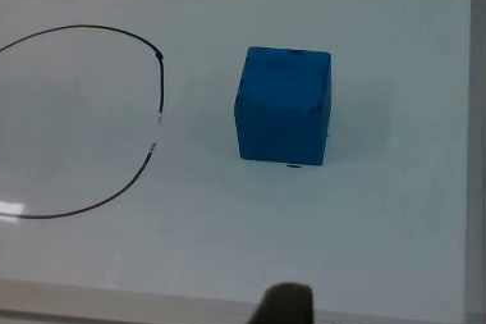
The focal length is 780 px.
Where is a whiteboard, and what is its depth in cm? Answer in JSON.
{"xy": [108, 4], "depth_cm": 55.9}
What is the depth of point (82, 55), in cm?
52.7
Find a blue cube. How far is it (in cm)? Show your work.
Location: (284, 94)
Edge pixels: (278, 162), (287, 49)
Apparent size = sqrt((287 - 278)**2 + (162 - 49)**2) = 113 px
Real size ~ 6.6 cm
Depth = focal length * real size / apparent size = 780 * 6.6 / 113 = 45.6 cm
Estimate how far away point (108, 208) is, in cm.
44.8
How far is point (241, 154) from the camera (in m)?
0.463
